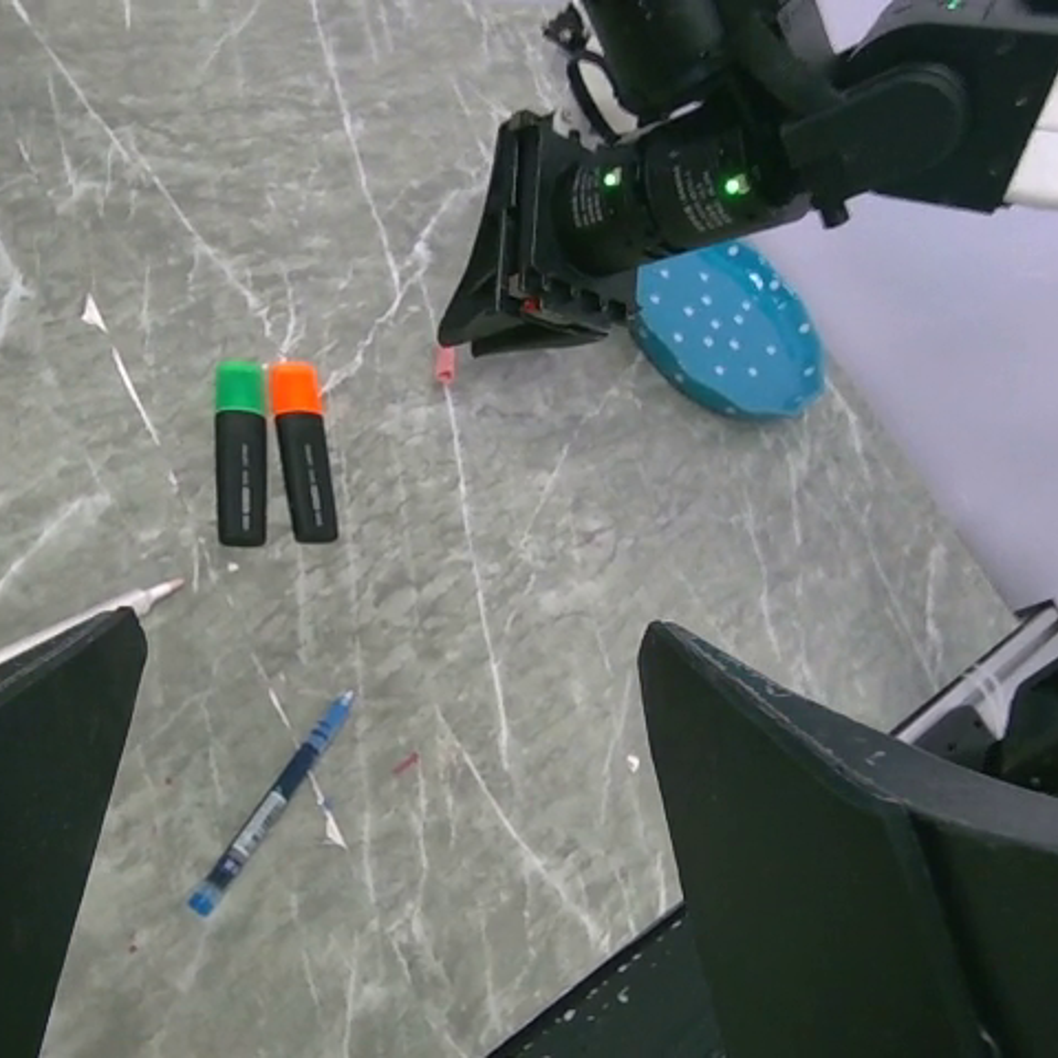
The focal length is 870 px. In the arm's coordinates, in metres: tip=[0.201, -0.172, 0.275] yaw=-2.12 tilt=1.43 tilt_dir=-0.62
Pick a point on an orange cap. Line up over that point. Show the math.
Orange cap: at (292, 380)
Where the gripper would land: (149, 868)
Gap right in the picture ~ 0.031 m
Gap up in the picture ~ 0.258 m
Picture right, in the arm's axes = (cos(yaw), sin(yaw)) = (cos(-2.12), sin(-2.12)) = (-0.522, -0.853)
Picture up, in the arm's axes = (-sin(yaw), cos(yaw)) = (0.853, -0.522)
Move = gap right * picture right + gap up * picture up = 0.031 * (-0.522, -0.853) + 0.258 * (0.853, -0.522) = (0.204, -0.161) m
Target = tip + move = (0.201, -0.172) + (0.204, -0.161) = (0.405, -0.333) m
Distance to move = sqrt(0.204**2 + (-0.161)**2) = 0.260 m
Already lined up (within 0.02 m)? 0.260 >= 0.02, so no
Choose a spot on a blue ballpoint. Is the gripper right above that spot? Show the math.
Blue ballpoint: at (258, 825)
Where the gripper would land: (149, 868)
Gap right in the picture ~ 0.041 m
Gap up in the picture ~ 0.021 m
Picture right, in the arm's axes = (cos(yaw), sin(yaw)) = (cos(-2.12), sin(-2.12)) = (-0.522, -0.853)
Picture up, in the arm's axes = (-sin(yaw), cos(yaw)) = (0.853, -0.522)
Move = gap right * picture right + gap up * picture up = 0.041 * (-0.522, -0.853) + 0.021 * (0.853, -0.522) = (-0.003, -0.046) m
Target = tip + move = (0.201, -0.172) + (-0.003, -0.046) = (0.198, -0.218) m
Distance to move = sqrt((-0.003)**2 + (-0.046)**2) = 0.046 m
Lined up (within 0.02 m)? 0.046 >= 0.02, so no
